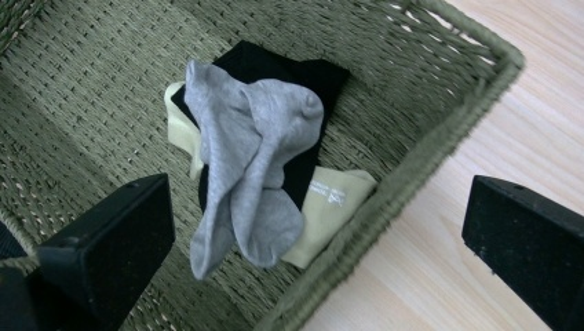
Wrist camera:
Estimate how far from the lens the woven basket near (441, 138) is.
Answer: 0.136m
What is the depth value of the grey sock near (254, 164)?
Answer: 0.195m
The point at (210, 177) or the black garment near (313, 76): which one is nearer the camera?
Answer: The point at (210, 177)
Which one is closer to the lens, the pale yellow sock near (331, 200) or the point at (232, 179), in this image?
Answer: The point at (232, 179)
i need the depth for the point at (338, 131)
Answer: 0.247m
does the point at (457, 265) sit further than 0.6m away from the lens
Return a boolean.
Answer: False
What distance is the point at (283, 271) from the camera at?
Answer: 0.242m
